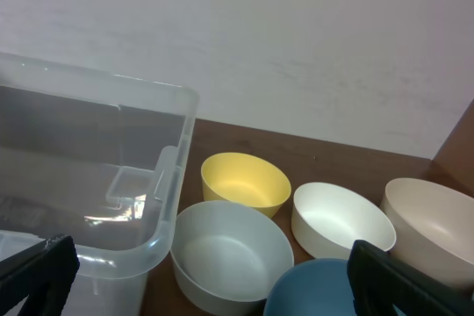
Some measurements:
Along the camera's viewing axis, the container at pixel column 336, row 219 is 385 millimeters out.
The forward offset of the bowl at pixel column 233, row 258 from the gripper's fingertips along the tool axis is 159 millimeters.
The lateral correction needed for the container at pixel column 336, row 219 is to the right.
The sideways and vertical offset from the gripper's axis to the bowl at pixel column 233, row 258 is 26 millimeters right and 153 millimeters down.
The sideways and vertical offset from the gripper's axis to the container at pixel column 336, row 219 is 173 millimeters right and 165 millimeters down.
